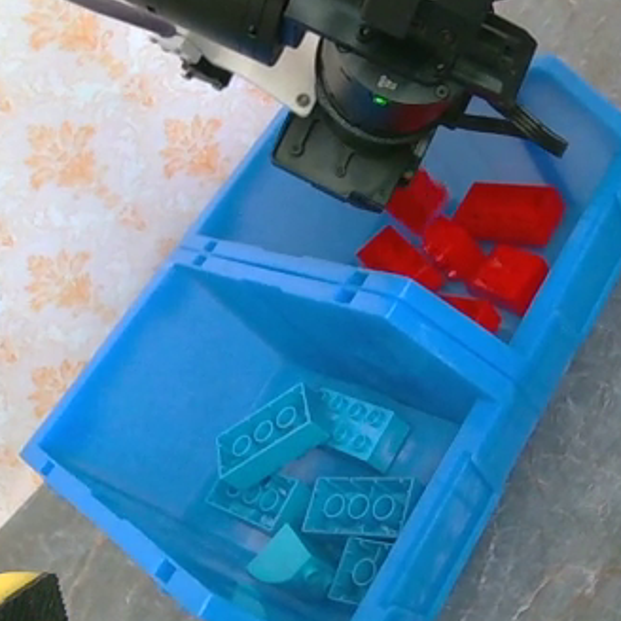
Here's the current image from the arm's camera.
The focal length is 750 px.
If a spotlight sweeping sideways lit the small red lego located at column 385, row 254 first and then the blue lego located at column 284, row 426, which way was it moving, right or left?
left
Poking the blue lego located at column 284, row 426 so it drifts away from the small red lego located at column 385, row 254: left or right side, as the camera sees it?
right
